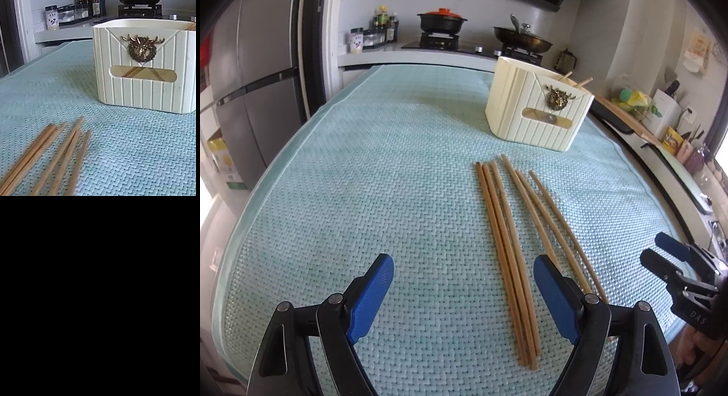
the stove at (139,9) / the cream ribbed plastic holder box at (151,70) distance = 823 mm.
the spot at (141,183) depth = 206 mm.
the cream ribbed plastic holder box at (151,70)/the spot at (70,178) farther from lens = The cream ribbed plastic holder box at (151,70).
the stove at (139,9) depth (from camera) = 1023 mm.
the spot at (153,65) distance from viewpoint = 302 mm.
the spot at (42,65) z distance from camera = 651 mm.
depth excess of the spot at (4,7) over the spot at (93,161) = 660 mm.
